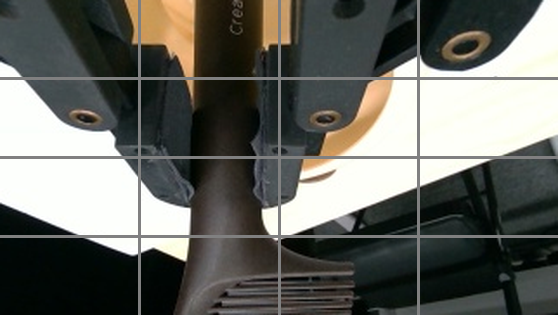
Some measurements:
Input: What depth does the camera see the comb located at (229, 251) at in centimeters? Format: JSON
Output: {"estimate_cm": 9.5}
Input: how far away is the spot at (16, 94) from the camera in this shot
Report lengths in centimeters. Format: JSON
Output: {"estimate_cm": 24.0}
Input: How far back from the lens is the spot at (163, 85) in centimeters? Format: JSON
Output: {"estimate_cm": 8.2}
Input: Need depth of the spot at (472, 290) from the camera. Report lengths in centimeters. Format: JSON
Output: {"estimate_cm": 95.8}
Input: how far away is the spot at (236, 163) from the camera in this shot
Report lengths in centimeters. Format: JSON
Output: {"estimate_cm": 9.9}
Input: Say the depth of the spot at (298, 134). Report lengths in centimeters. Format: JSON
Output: {"estimate_cm": 8.0}
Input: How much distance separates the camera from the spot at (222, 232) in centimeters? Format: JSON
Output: {"estimate_cm": 9.6}
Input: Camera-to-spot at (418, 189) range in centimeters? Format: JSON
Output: {"estimate_cm": 133.5}
